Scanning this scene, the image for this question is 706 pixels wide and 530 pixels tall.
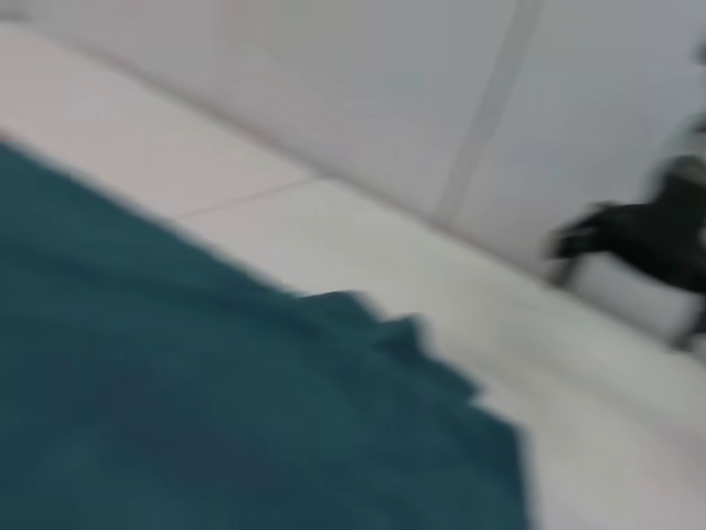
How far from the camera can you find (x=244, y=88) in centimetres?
98.0

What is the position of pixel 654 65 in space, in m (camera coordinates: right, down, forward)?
(0.356, -0.234, 0.782)

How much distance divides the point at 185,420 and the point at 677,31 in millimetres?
689

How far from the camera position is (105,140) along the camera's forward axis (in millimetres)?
796

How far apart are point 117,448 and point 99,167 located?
42.4cm

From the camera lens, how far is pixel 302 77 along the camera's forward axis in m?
0.94

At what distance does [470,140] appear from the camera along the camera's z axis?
88.3 cm

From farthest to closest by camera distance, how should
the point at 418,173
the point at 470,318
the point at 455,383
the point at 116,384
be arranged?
the point at 418,173 → the point at 470,318 → the point at 455,383 → the point at 116,384

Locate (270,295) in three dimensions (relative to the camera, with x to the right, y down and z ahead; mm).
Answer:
(-66, 24, 595)

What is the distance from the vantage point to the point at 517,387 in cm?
61.9

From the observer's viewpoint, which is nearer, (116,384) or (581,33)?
(116,384)

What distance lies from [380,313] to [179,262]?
0.642 feet

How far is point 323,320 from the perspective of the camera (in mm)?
588

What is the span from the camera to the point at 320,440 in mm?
447

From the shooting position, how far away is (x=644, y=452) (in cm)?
59.7

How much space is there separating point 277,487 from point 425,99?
0.62 m

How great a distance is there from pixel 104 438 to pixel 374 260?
438mm

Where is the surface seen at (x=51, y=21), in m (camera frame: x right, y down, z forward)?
(-0.461, -0.387, 1.064)

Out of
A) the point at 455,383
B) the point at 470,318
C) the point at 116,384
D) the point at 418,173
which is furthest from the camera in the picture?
the point at 418,173

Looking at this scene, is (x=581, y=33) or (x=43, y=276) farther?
(x=581, y=33)

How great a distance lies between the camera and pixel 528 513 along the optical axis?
0.46 meters

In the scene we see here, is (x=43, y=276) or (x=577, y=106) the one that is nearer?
(x=43, y=276)

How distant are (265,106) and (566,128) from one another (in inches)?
16.45
